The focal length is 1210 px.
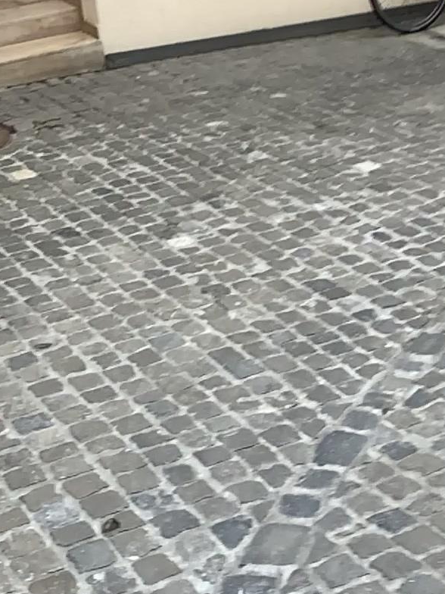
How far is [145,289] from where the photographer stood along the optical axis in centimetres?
409

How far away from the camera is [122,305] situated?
3.98 m

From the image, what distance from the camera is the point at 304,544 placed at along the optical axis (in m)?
2.69

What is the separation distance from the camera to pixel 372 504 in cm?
280

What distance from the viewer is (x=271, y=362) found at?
3.53 meters

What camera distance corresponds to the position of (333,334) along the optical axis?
3.67m
